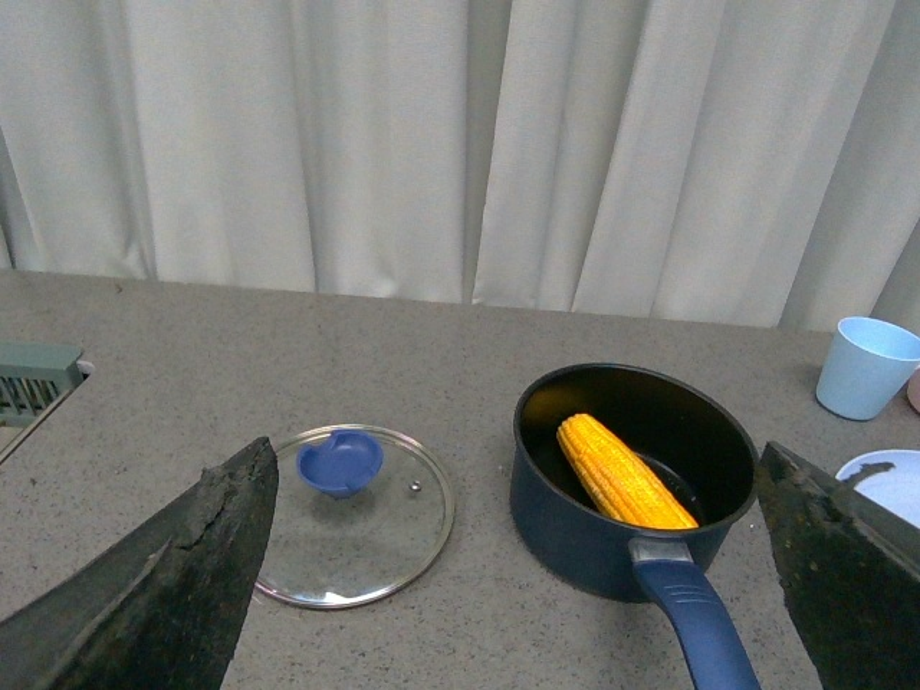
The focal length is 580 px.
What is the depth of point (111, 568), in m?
0.07
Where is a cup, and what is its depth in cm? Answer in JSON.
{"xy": [873, 355], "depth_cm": 53.3}
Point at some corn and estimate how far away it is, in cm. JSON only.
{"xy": [627, 492], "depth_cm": 38.8}
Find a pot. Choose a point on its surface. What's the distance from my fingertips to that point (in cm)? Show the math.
Where the fingertips would meet: pixel (517, 458), depth ≈ 10.2 cm
Pot: pixel (697, 449), depth ≈ 44.9 cm
Ahead = object depth - fingertip depth = 44.9 - 10.2 = 34.7 cm
Right of the fingertips ≈ 17.7 cm
Down from the fingertips ≈ 5.6 cm
Straight-line distance = sqrt(ahead^2 + right^2 + down^2) = sqrt(34.7^2 + 17.7^2 + 5.6^2) = 39.4 cm
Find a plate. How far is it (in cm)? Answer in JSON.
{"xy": [893, 488], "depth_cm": 48.4}
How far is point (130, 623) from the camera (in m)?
0.06
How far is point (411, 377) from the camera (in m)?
0.59
